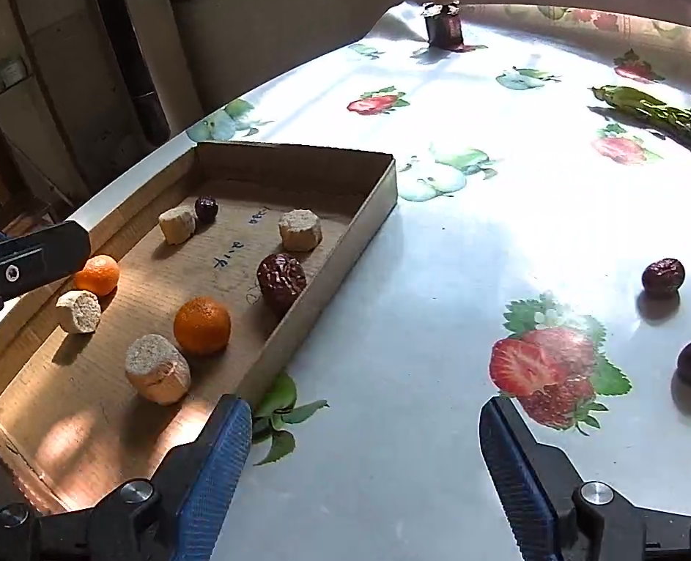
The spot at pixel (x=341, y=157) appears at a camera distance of 32.6 centimetres.
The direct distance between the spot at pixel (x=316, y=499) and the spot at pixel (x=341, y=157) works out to 23.7 centimetres.
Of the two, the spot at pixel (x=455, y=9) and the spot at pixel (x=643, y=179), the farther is the spot at pixel (x=455, y=9).
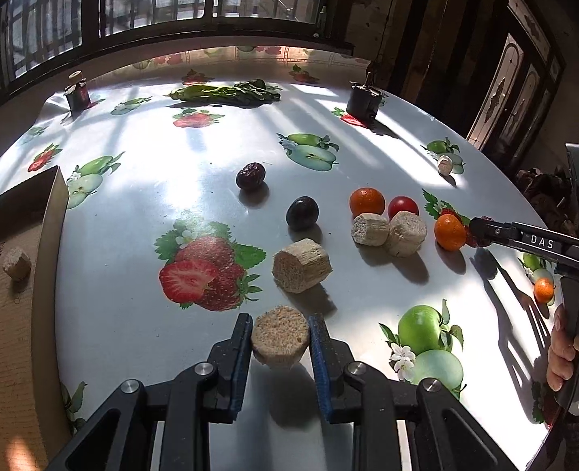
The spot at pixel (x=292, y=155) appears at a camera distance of 26.8 centimetres.
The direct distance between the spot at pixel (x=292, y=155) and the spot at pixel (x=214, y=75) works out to 40.5 centimetres.
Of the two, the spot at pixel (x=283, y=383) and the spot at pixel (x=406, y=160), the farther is the spot at pixel (x=406, y=160).
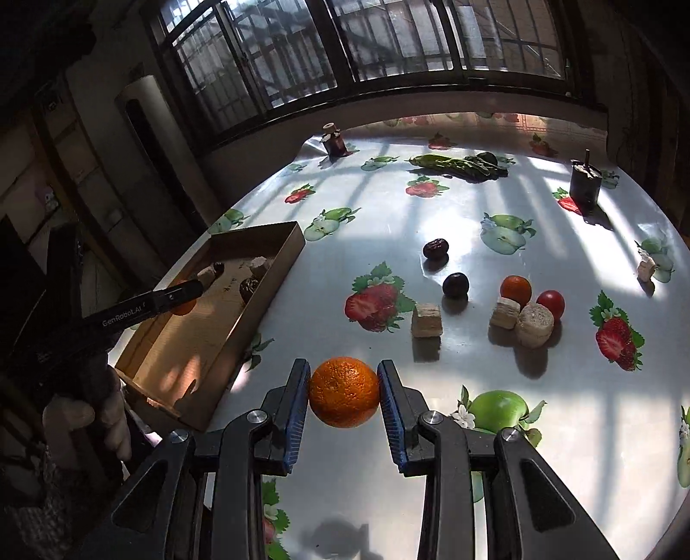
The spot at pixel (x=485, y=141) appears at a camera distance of 48.9 centimetres.
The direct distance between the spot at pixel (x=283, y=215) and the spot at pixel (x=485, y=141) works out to 51.2 centimetres.
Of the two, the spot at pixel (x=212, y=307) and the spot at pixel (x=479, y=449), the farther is the spot at pixel (x=212, y=307).
